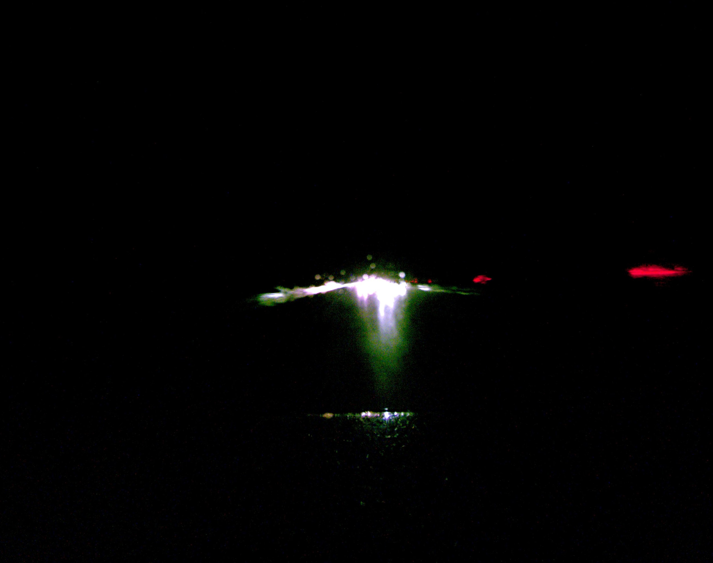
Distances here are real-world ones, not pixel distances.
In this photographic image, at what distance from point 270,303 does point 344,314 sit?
4.56 metres

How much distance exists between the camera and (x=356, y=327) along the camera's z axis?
30.4 ft

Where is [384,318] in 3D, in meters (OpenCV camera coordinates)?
(1.19, 1.50, 11.10)

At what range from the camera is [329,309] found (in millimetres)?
14997

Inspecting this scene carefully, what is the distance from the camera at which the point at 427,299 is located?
1971 cm

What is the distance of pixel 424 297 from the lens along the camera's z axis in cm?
2285

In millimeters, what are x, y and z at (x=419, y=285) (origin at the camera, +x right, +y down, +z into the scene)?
(11836, 297, 48303)

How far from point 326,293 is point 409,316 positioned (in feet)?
80.4

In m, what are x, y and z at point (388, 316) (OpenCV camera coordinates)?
(1.41, 1.48, 11.60)

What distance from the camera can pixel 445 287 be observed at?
33.0 meters

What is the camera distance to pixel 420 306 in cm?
1562

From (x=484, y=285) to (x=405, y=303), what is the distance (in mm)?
9543

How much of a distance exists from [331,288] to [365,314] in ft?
108

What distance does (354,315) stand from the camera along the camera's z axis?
12.5 meters

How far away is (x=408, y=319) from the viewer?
10.6 meters

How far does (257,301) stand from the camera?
1265cm

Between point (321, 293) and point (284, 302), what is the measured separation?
16.3 m
